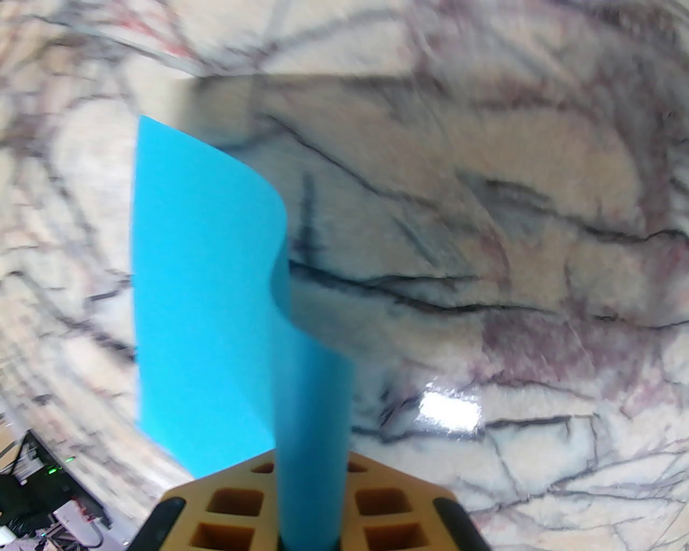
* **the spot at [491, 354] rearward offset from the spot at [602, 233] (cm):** 2.5
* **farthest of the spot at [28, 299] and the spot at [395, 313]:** spot at [28, 299]
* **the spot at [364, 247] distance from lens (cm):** 11.9
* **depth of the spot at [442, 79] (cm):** 9.4
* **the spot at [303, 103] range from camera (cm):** 11.4
